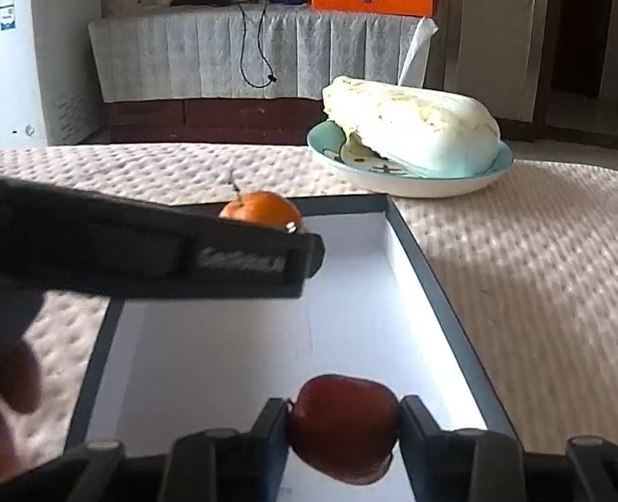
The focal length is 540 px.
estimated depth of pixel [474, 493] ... 3 in
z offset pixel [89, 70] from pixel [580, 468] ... 75 in
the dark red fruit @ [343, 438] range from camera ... 5 in
